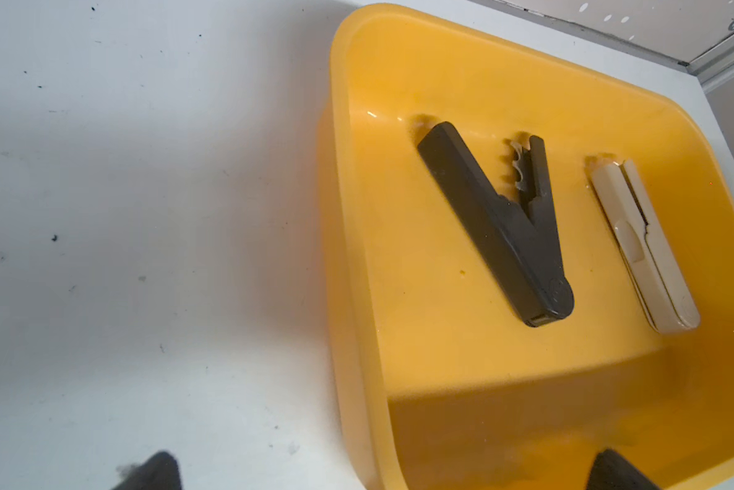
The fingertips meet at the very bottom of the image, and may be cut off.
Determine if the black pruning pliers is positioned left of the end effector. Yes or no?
No
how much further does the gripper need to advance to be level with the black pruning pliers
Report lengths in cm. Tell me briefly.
Something like 17.5 centimeters.
